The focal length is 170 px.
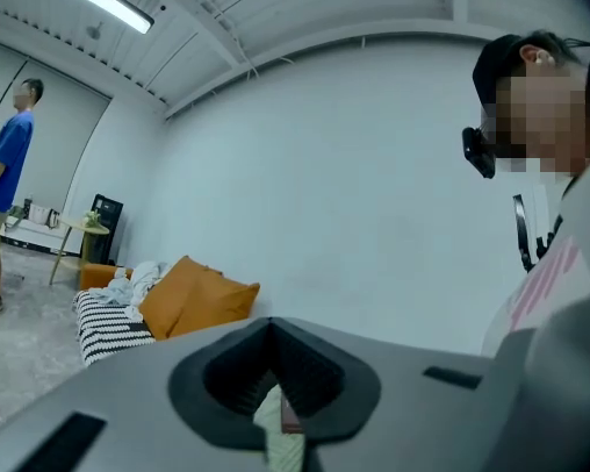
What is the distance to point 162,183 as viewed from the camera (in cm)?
162.9

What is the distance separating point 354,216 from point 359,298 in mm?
326

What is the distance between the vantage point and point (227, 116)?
1.348 metres

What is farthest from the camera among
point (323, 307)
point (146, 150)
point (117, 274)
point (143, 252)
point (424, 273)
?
point (146, 150)

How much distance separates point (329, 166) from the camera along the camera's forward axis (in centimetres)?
82.8

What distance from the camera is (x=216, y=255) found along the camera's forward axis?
99.1cm

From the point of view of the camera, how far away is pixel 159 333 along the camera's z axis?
646 mm

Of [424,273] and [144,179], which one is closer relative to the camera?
[424,273]

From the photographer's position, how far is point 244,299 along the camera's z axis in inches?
27.81

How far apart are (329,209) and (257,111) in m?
1.043

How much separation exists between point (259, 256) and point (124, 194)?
2460 mm

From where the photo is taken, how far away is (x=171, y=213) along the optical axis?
1358 millimetres

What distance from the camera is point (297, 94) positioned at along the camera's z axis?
1038 mm

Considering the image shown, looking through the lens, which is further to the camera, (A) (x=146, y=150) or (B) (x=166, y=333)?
(A) (x=146, y=150)

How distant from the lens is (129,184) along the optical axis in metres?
1.777

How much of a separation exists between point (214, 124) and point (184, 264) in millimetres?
1358

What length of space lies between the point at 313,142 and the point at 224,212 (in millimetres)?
674

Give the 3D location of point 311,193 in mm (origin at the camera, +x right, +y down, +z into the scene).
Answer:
(83, -203, 833)

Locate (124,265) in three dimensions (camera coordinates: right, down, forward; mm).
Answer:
(-2265, 417, 1690)

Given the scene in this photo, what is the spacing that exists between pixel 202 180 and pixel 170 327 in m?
1.081

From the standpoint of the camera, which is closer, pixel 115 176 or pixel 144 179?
pixel 115 176

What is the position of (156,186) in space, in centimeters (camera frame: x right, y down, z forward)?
(-167.3, -61.5, 169.1)

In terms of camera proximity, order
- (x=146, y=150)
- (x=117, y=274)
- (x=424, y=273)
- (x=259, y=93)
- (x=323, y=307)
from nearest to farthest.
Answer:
1. (x=424, y=273)
2. (x=323, y=307)
3. (x=117, y=274)
4. (x=259, y=93)
5. (x=146, y=150)
